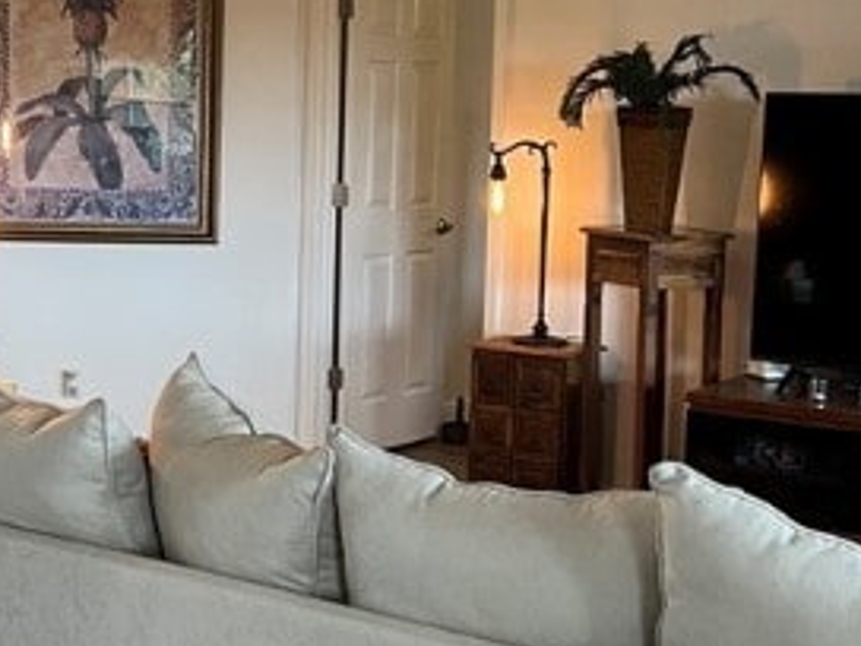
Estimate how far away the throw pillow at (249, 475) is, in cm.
268.9
